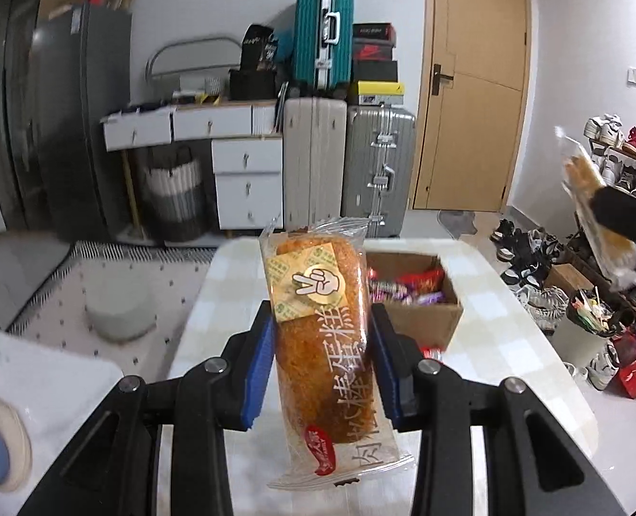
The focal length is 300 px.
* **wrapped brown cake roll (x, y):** [318, 340]
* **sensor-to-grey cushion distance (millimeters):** 805
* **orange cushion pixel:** no orange cushion in this image
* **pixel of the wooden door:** [475, 77]
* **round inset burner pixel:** no round inset burner in this image
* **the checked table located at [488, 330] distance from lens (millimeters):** 470
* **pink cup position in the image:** pink cup not found
